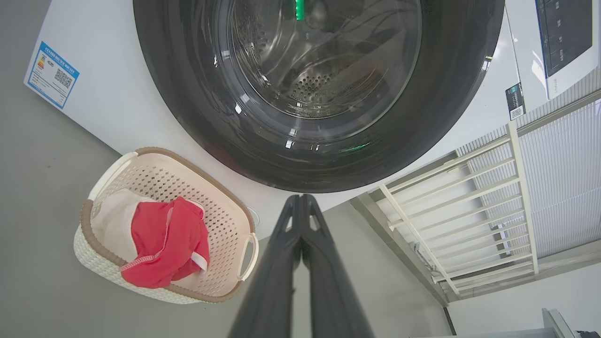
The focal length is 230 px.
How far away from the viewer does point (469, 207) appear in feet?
5.425

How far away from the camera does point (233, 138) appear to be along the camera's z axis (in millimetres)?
449

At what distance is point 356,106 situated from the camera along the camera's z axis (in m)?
0.427

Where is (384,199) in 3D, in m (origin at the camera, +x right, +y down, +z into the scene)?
(0.633, 0.140, 1.729)

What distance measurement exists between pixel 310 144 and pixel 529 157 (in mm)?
1696

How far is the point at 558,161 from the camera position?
4.551 feet

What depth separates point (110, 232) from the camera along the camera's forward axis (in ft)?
1.196

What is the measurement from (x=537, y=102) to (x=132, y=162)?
25.96 inches

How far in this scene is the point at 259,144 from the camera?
1.494 ft

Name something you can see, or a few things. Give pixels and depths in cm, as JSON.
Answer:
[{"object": "steel drum", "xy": [324, 84], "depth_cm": 42.2}]

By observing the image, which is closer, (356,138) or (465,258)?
(356,138)

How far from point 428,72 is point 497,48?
3.66 inches

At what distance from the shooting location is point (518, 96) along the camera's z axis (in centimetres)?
33.7

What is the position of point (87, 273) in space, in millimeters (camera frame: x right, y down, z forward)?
(-361, 157, 374)

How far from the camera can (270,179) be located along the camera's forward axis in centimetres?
46.8

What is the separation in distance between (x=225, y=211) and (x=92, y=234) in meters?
0.262

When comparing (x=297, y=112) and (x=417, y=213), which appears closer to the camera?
(x=297, y=112)
